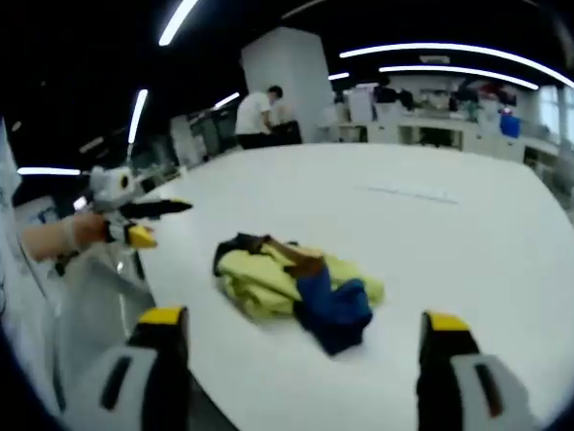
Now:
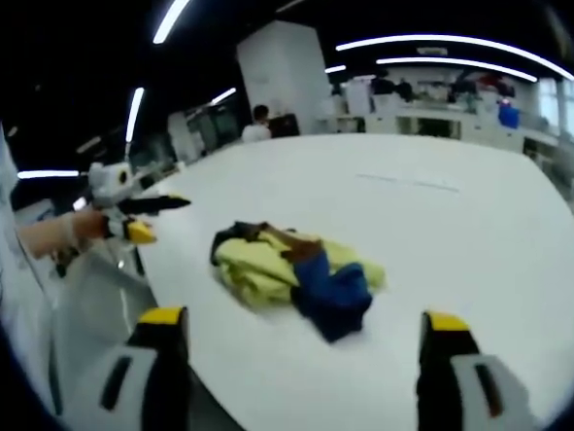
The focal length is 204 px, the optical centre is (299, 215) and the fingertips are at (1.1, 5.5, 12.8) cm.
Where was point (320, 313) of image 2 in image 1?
[322, 328]
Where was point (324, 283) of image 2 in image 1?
[326, 298]
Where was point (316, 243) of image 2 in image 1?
[318, 259]
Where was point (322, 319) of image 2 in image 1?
[324, 334]
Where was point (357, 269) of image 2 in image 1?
[359, 286]
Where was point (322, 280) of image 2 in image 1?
[324, 296]
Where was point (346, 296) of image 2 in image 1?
[347, 312]
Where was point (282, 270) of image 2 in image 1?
[285, 285]
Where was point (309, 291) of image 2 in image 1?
[311, 306]
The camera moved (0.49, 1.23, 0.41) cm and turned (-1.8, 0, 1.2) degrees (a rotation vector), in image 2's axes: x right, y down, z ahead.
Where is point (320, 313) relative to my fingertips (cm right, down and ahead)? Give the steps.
Match in image 1: (322, 328)
Lens distortion: too large to triangulate
Estimated depth ≈ 20.1 cm
Right of the camera ≈ 2.3 cm
Down from the camera ≈ 10.5 cm
Offset = (right, down, depth) - fingertips = (2.3, 10.5, 20.1) - (1.1, 5.5, 12.8) = (1.2, 5.0, 7.3) cm
Would the fingertips close on that exact spot? no
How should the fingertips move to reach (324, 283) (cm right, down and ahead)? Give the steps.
Match in image 1: (326, 298)
Lens distortion: small
With the camera's turn undone = (326, 298) rotated by (1.8, 0, -1.2) degrees = (327, 290)
Disparity in y = 290 - 283 = 7 px, too small to triangulate
Estimated depth ≈ 20.9 cm
Right of the camera ≈ 2.6 cm
Down from the camera ≈ 7.2 cm
Offset = (right, down, depth) - fingertips = (2.6, 7.2, 20.9) - (1.1, 5.5, 12.8) = (1.5, 1.7, 8.1) cm
Would the fingertips close on that exact spot? no
